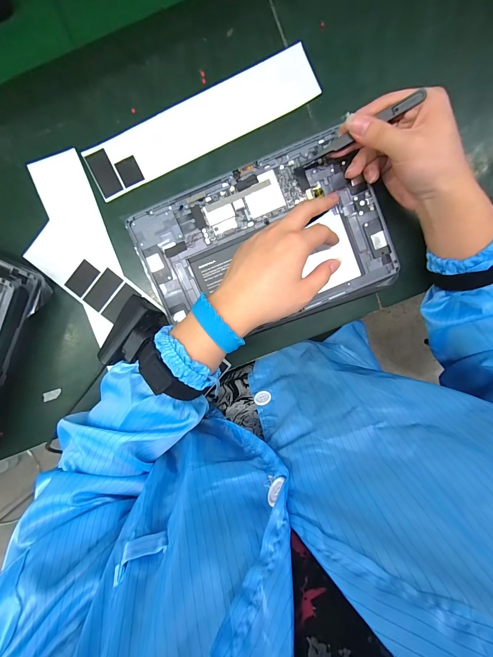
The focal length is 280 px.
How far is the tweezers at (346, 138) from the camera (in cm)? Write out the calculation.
Edge pixels: (301, 168), (426, 93)
Actual size parallel to the image plane: about 13.9 cm
Apparent size = sqrt((426 - 301)^2 + (168 - 93)^2) = 146 px
Depth = focal length * actual size / apparent size = 280 * 13.9 / 146 = 26.7 cm
